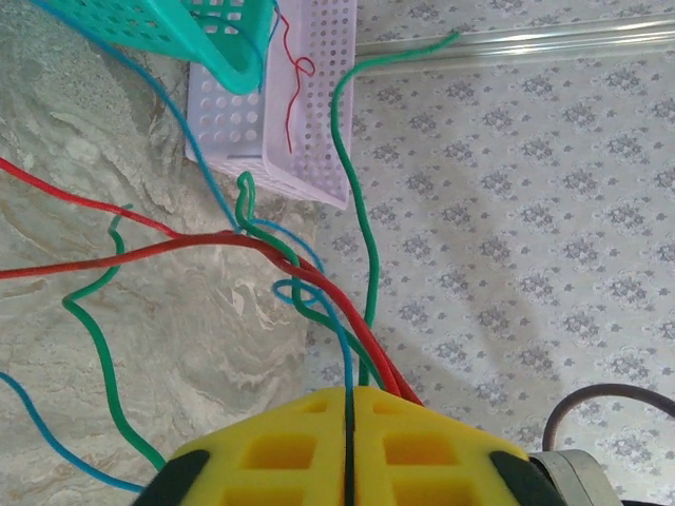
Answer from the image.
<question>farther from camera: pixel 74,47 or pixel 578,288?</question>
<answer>Pixel 578,288.</answer>
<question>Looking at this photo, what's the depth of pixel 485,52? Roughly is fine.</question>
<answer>Approximately 73 cm.</answer>
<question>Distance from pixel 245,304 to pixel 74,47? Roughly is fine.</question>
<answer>Approximately 29 cm.</answer>
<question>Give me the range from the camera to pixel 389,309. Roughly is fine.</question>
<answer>Approximately 72 cm.</answer>
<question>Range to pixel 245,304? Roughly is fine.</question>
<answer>Approximately 47 cm.</answer>
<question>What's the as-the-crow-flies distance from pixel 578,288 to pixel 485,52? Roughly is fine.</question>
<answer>Approximately 44 cm.</answer>
